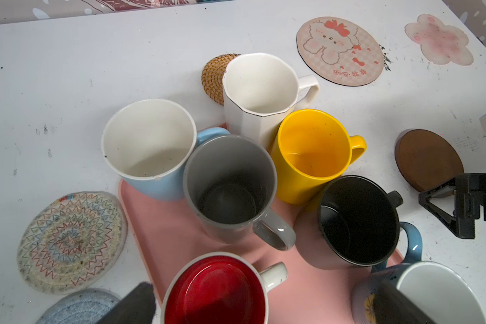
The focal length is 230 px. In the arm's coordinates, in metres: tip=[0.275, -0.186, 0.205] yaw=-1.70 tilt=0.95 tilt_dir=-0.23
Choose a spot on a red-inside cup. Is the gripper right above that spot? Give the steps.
Red-inside cup: pixel (215, 303)
Where the gripper would land: (238, 290)
Error right in the image ≈ -0.025 m
Error up in the image ≈ -0.012 m
Image right, in the arm's axes = (cos(yaw), sin(yaw)) = (cos(-1.70), sin(-1.70)) = (-0.129, -0.992)
Image up, in the arm's axes = (-sin(yaw), cos(yaw)) = (0.992, -0.129)
Move = error right × image right + error up × image up = -0.025 × (-0.129, -0.992) + (-0.012) × (0.992, -0.129) = (-0.009, 0.026) m
New position = tip + move = (0.275, -0.186) + (-0.009, 0.026) = (0.266, -0.160) m
Length of the move = √((-0.009)² + 0.026²) = 0.028 m
Lined up (within 0.02 m)? 0.028 ≥ 0.02, so no
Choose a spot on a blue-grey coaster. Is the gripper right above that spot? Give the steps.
Blue-grey coaster: pixel (68, 319)
Where the gripper would land: (238, 290)
Error right in the image ≈ -0.172 m
Error up in the image ≈ -0.023 m
Image right, in the arm's axes = (cos(yaw), sin(yaw)) = (cos(-1.70), sin(-1.70)) = (-0.129, -0.992)
Image up, in the arm's axes = (-sin(yaw), cos(yaw)) = (0.992, -0.129)
Move = error right × image right + error up × image up = -0.172 × (-0.129, -0.992) + (-0.023) × (0.992, -0.129) = (-0.001, 0.174) m
New position = tip + move = (0.275, -0.186) + (-0.001, 0.174) = (0.274, -0.012) m
Length of the move = √((-0.001)² + 0.174²) = 0.174 m
Lined up (within 0.02 m)? 0.174 ≥ 0.02, so no
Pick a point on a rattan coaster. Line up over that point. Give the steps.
Rattan coaster: pixel (215, 67)
Where the gripper would land: (238, 290)
Error right in the image ≈ -0.052 m
Error up in the image ≈ 0.313 m
Image right, in the arm's axes = (cos(yaw), sin(yaw)) = (cos(-1.70), sin(-1.70)) = (-0.129, -0.992)
Image up, in the arm's axes = (-sin(yaw), cos(yaw)) = (0.992, -0.129)
Move = error right × image right + error up × image up = -0.052 × (-0.129, -0.992) + 0.313 × (0.992, -0.129) = (0.317, 0.011) m
New position = tip + move = (0.275, -0.186) + (0.317, 0.011) = (0.592, -0.175) m
Length of the move = √(0.317² + 0.011²) = 0.317 m
Lined up already (within 0.02 m)? 0.317 ≥ 0.02, so no
